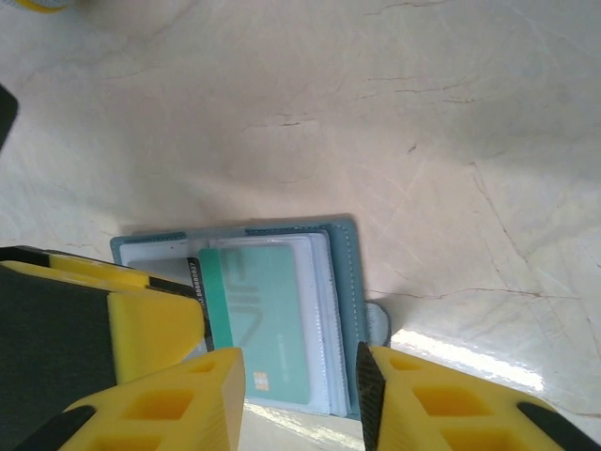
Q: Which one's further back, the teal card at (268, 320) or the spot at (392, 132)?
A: The teal card at (268, 320)
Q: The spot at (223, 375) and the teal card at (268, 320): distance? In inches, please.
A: 4.7 inches
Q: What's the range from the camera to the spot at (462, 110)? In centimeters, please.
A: 14.2 centimeters
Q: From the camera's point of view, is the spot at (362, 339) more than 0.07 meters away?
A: Yep
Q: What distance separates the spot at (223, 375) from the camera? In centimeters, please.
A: 7.4 centimeters
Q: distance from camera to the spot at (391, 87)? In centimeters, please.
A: 15.1 centimeters
